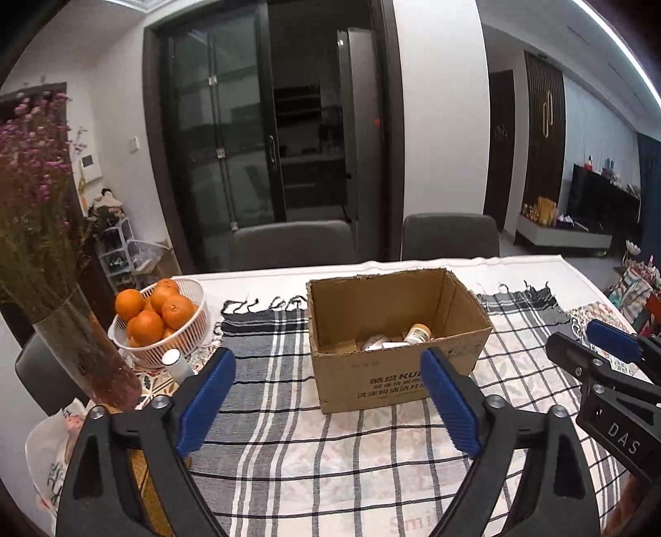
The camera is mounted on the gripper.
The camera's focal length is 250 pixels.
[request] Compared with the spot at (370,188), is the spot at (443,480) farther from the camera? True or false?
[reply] false
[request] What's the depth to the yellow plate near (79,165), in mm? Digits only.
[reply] not in the image
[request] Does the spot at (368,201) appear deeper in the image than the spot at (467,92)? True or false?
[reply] true
